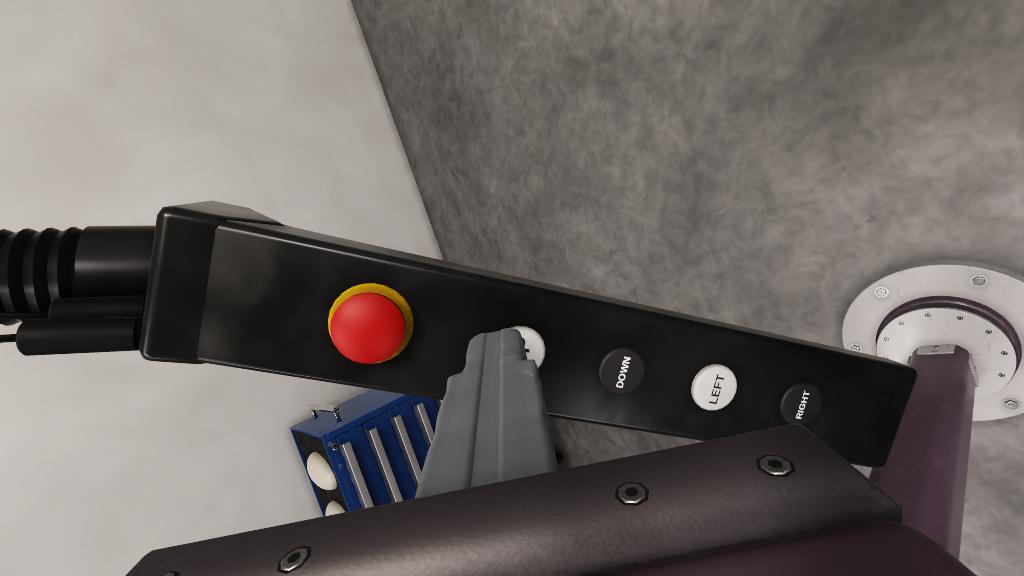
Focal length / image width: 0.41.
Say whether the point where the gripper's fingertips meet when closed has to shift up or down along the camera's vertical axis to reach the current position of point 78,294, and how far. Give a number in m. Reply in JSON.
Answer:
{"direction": "up", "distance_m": 0.026}

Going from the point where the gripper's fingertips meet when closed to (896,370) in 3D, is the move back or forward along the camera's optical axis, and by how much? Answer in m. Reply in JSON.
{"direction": "forward", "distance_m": 0.072}

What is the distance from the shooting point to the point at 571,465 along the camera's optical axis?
2.080m

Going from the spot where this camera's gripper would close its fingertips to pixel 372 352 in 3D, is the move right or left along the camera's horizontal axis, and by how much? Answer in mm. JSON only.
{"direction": "left", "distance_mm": 56}

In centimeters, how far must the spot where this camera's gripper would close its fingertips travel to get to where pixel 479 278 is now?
4.4

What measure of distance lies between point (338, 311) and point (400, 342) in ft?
0.098

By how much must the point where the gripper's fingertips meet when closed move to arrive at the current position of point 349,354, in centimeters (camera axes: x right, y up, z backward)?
(-6.7, 0.0, -1.0)

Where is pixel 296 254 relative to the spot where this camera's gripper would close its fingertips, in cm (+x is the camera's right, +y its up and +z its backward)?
(-9.1, 4.4, -1.0)

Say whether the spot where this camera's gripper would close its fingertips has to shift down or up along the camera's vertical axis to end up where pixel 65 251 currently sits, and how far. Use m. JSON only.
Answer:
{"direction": "up", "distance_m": 0.046}

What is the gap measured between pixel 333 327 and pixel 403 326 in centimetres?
3.0

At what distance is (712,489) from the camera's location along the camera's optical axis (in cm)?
6.1

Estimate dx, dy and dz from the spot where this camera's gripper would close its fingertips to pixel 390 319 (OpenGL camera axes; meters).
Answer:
(-0.048, 0.015, -0.009)

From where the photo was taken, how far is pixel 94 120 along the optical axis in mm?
1576

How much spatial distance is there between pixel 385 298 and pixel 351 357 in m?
0.030

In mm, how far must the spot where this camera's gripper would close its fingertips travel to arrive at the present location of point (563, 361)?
50

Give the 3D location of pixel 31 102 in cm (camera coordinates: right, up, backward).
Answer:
(-162.9, 62.9, -148.3)

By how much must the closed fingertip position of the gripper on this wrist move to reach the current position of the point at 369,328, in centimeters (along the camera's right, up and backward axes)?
(-5.7, 1.2, -0.7)

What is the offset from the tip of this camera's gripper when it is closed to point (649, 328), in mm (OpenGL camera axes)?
(76, 8, -43)

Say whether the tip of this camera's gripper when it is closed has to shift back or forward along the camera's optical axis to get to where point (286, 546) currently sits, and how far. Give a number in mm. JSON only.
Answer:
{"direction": "back", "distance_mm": 116}

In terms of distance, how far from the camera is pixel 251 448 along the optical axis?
169.0 cm
